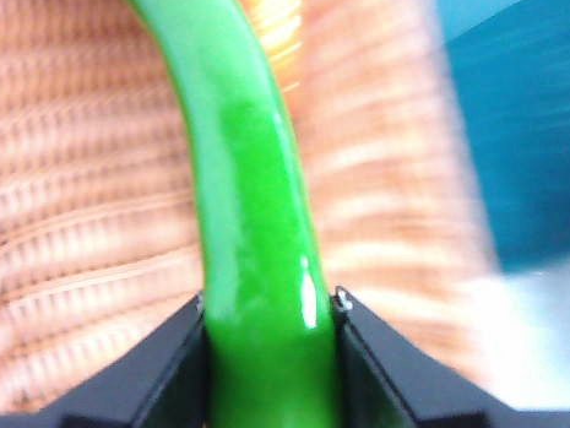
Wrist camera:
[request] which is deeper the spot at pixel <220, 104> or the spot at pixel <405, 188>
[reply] The spot at pixel <405, 188>.
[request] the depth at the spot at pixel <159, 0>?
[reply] 11.8cm.
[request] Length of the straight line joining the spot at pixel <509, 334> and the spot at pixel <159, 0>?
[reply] 24.2cm.
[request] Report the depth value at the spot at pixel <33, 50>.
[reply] 22.0cm.
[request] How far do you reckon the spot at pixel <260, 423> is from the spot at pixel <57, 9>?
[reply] 19.2cm.
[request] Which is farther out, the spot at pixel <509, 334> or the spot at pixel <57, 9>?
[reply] The spot at pixel <509, 334>.
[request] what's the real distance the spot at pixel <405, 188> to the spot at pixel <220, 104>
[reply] 11.6cm.
